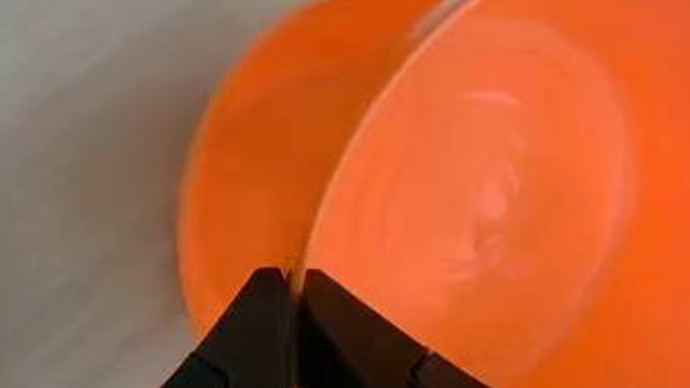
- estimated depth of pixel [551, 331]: 18.2 centimetres
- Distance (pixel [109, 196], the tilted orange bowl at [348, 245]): 7.1 centimetres
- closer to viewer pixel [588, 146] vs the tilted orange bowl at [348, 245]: the tilted orange bowl at [348, 245]
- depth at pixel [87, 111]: 17.1 centimetres
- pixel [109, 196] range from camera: 17.5 centimetres
